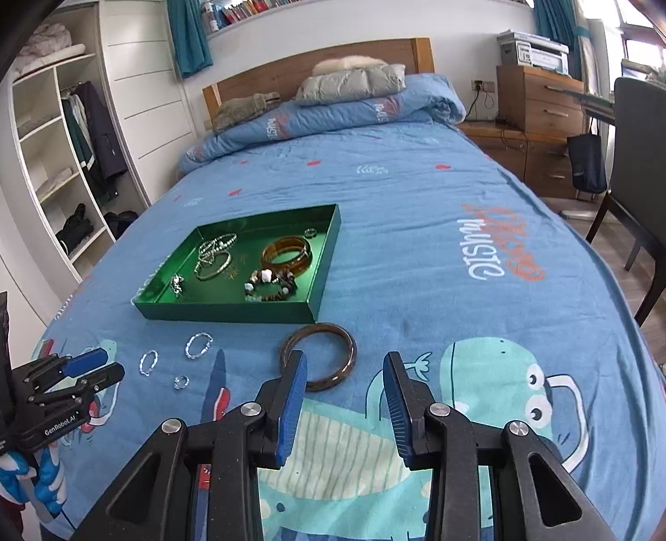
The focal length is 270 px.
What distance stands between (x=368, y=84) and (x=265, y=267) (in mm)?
1145

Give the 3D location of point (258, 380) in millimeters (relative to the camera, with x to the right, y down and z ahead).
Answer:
(-75, 107, 243)

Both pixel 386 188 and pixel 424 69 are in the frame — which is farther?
pixel 424 69

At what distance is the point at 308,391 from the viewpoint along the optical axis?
225 mm

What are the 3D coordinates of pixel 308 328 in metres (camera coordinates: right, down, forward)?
(-0.026, 0.060, 0.274)

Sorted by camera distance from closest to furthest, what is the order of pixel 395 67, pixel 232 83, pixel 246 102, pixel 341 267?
pixel 341 267
pixel 395 67
pixel 246 102
pixel 232 83

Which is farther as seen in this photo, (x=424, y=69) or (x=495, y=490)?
(x=424, y=69)

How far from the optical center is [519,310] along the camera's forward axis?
0.769 ft

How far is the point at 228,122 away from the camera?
1.234m

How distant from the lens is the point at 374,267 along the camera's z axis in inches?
13.30

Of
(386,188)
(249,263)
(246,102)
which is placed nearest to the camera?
(249,263)

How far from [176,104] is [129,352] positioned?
201.8 cm

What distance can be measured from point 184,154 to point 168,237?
1.033 metres

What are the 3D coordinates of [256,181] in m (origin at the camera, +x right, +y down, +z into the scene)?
(-0.227, -0.266, 0.752)

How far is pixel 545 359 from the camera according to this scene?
0.602 ft

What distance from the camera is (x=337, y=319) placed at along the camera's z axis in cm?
28.4

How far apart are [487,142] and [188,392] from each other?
1.629 metres

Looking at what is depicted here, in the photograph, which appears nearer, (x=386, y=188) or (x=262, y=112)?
(x=386, y=188)

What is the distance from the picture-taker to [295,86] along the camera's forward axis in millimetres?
1458

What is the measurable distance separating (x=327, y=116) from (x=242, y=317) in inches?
46.20

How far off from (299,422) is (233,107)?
5.039 ft

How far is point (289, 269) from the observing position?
0.357m

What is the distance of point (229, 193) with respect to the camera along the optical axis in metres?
0.732
